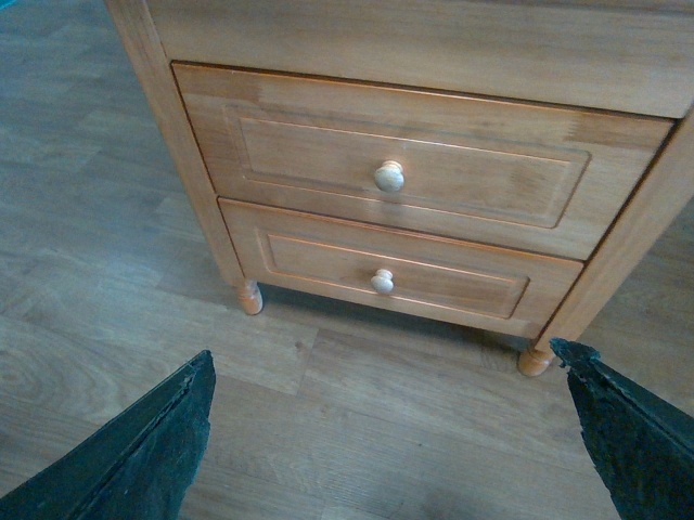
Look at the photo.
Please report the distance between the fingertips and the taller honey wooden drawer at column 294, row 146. 31 cm
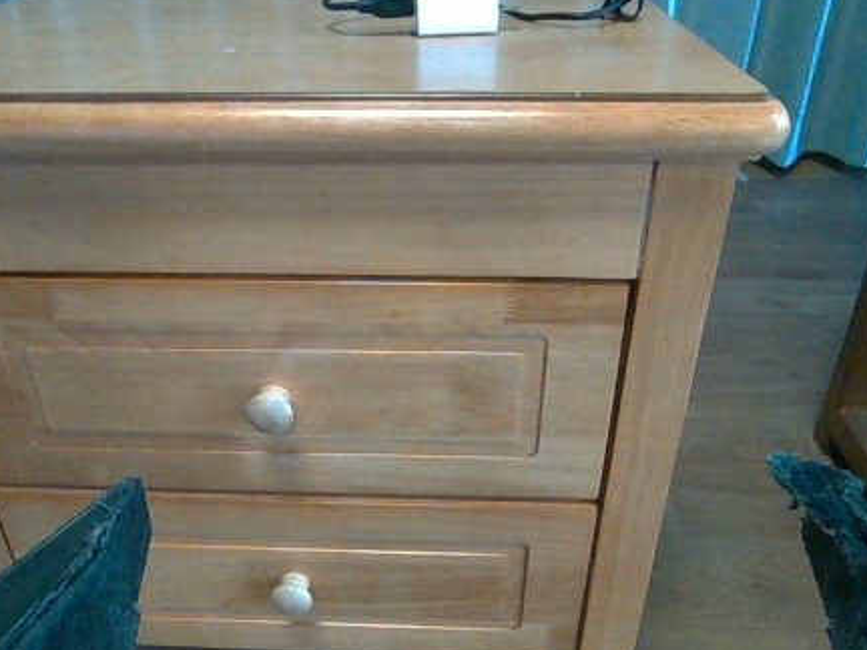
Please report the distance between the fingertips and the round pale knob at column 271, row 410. 33 cm
